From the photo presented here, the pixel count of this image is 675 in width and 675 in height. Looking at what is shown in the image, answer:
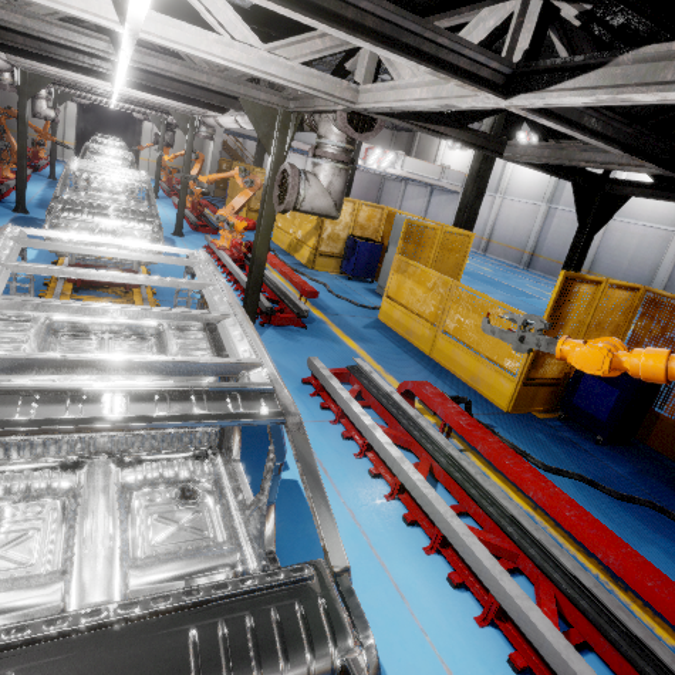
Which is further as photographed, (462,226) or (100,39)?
(462,226)

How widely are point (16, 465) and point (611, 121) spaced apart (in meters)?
4.75

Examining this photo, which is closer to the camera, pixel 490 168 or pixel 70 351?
pixel 70 351

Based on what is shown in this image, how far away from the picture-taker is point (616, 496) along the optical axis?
533 centimetres

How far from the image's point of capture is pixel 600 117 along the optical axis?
309 centimetres

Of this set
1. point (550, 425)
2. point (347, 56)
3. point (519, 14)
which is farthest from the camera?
point (550, 425)

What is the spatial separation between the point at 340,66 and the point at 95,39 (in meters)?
2.69

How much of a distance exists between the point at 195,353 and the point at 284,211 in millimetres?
2281

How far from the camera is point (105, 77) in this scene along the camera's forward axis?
817 centimetres

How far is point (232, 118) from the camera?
918cm

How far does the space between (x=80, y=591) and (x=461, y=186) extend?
35.6 meters

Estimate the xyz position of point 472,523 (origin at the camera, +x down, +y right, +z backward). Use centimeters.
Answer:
(174, 127, -435)

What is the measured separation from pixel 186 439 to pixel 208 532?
0.78 metres

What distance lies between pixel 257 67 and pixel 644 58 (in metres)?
2.98

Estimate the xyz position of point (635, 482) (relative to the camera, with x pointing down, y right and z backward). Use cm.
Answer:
(183, 379, -583)

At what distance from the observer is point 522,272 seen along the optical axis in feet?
87.3

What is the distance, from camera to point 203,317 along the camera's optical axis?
2.62m

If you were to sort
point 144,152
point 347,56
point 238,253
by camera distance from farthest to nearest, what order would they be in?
point 144,152 → point 238,253 → point 347,56

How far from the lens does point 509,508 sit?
13.3ft

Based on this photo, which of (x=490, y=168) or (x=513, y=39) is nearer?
(x=513, y=39)

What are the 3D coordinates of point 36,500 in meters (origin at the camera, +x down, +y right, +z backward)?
(1.06, -1.96, -3.02)

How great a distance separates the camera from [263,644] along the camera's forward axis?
152 centimetres

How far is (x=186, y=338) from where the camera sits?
13.3ft
